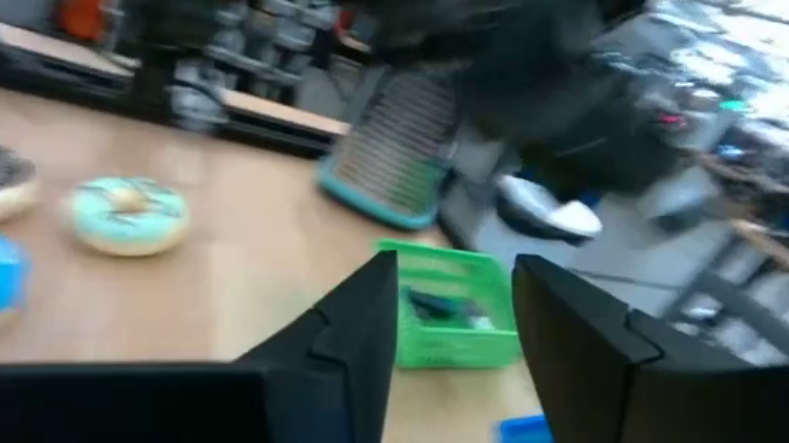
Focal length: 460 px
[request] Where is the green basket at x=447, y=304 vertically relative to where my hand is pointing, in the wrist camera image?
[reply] The up/down offset of the green basket at x=447, y=304 from the tool axis, in the gripper's own frame, is 8.4 inches down.
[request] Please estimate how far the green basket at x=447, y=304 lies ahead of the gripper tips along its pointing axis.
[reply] The forward offset of the green basket at x=447, y=304 from the gripper's fingertips along the tool axis is 11.5 inches.
